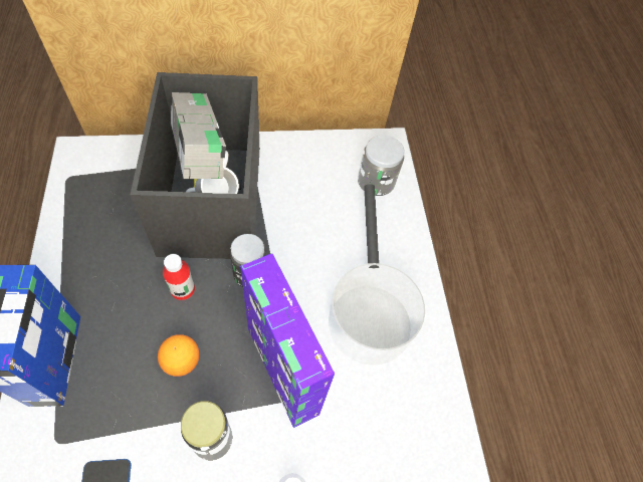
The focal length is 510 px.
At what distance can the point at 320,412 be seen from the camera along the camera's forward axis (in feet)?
2.985

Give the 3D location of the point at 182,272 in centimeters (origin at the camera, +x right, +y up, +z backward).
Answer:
(-25.6, -5.8, -92.4)

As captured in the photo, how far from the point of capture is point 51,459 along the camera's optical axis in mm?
833

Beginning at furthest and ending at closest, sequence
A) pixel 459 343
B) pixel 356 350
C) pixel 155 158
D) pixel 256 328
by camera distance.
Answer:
pixel 459 343 > pixel 155 158 > pixel 356 350 > pixel 256 328

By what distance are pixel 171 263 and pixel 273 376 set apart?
27.1 cm

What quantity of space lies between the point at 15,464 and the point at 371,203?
2.536ft

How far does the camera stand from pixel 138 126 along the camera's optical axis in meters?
1.404

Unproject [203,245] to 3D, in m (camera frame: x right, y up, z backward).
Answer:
(-0.235, -0.009, -1.001)

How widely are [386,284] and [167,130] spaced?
22.08 inches

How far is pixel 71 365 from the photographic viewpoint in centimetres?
91.4

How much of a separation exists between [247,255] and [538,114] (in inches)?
76.72

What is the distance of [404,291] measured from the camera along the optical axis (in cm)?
99.4

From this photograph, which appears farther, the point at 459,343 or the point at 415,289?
the point at 459,343

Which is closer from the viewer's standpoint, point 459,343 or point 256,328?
point 256,328

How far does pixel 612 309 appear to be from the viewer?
1901 mm

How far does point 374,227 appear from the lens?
99.0 cm

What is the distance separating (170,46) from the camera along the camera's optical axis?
1.193 meters
